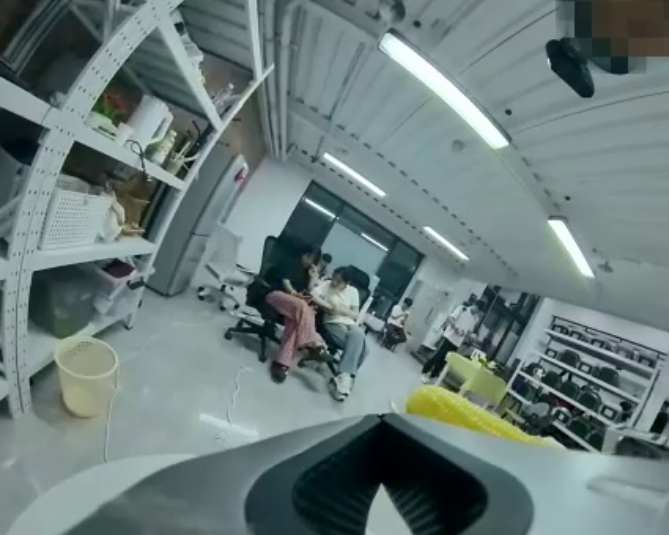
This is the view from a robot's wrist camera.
1. Now find how far point (312, 306) is from point (572, 195). Answer in feet. Round it. Format: JSON
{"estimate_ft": 9}
2. i need the depth for point (167, 362)
Answer in feet. Round it. Format: JSON
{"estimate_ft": 4}
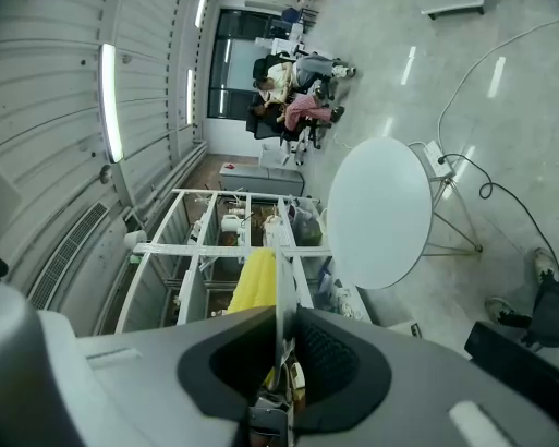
3. Now find how far point (303, 93) is from point (242, 128). Answer in feet. Round it. Format: JSON
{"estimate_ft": 10}
4. i need the depth for point (242, 128)
Answer in feet. Round it. Format: JSON
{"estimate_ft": 15}
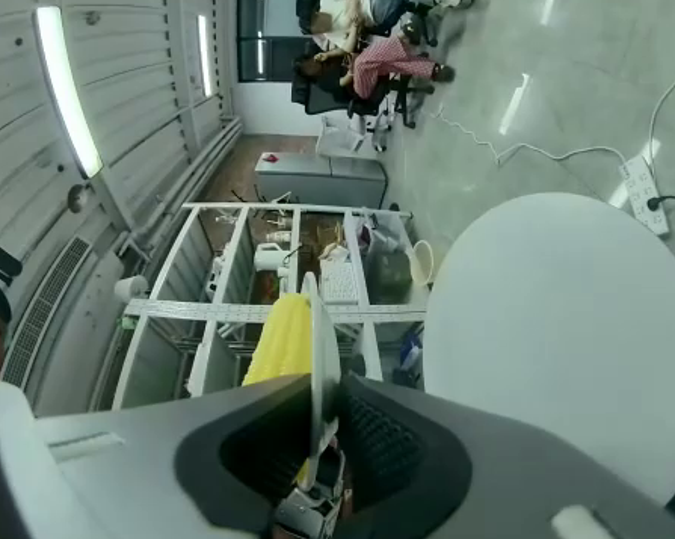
5. Now find how far point (141, 177) is from point (396, 207). Answer in feet. Round it. Format: JSON
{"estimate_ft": 9}
6. i need the depth for point (141, 177)
Answer in feet. Round it. Format: JSON
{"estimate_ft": 6}
